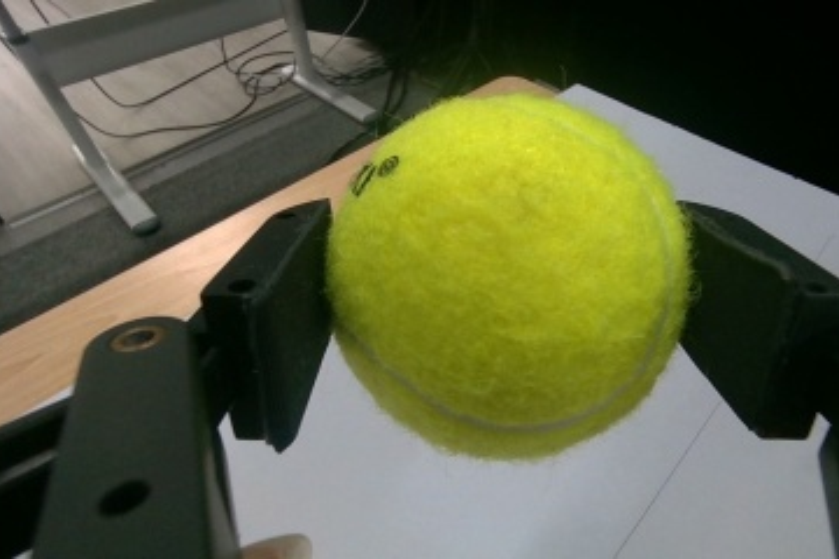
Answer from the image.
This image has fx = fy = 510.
In reality, the tennis ball is 68 mm wide.
The tennis ball has a depth from the camera of 82 mm.
